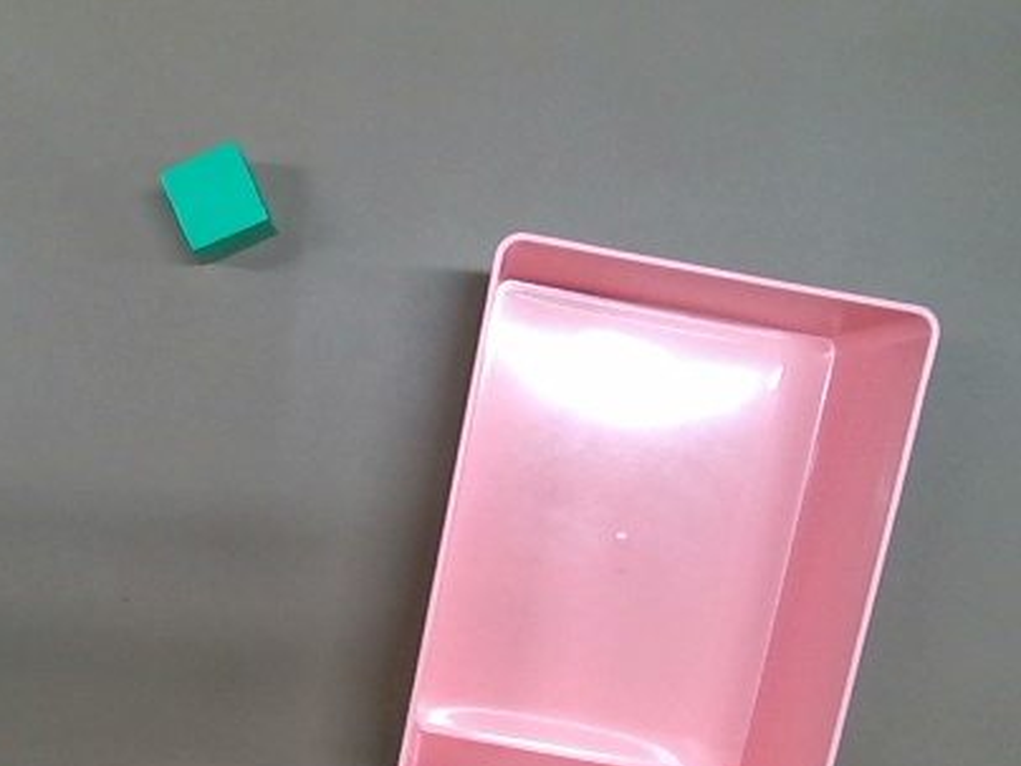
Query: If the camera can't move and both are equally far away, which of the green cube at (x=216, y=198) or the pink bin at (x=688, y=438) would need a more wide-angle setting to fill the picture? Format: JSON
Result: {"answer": "the pink bin"}
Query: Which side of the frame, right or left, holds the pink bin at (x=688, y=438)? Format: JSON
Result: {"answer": "right"}
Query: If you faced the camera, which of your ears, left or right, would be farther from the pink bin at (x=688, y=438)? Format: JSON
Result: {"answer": "right"}
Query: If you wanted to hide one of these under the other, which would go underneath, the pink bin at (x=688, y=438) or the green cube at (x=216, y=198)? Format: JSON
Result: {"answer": "the green cube"}
